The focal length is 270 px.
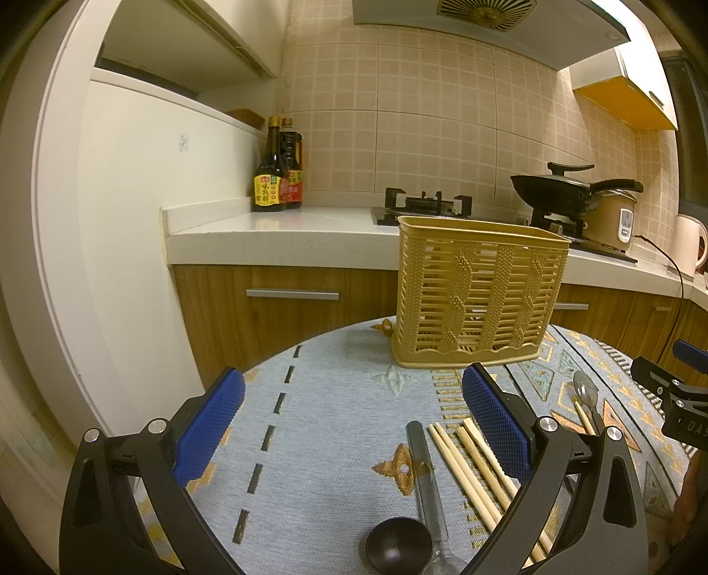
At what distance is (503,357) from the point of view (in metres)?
0.269

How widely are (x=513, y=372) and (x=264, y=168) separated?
70.0cm

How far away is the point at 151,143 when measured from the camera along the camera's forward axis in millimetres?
284

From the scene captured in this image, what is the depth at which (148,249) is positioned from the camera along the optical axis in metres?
0.329

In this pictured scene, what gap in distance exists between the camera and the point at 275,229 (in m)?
0.377

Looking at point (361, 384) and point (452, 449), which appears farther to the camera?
point (361, 384)

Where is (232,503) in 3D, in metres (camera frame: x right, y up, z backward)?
(-0.081, -0.140, -0.127)

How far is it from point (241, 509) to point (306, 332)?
1.030 feet

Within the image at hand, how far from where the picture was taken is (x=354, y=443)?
18.6 centimetres

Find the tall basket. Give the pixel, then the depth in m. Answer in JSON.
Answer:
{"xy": [480, 292], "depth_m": 0.236}

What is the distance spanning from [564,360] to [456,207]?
1.640 feet

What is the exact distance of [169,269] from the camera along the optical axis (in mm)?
387

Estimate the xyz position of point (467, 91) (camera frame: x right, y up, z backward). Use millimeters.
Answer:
(414, 738, -727)

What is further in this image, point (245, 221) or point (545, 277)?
point (245, 221)

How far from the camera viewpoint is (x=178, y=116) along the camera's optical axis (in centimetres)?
32.7

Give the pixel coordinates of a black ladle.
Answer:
[398,546]

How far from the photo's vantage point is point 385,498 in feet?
0.463

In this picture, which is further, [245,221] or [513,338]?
[245,221]

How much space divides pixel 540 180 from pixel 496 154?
0.338 m
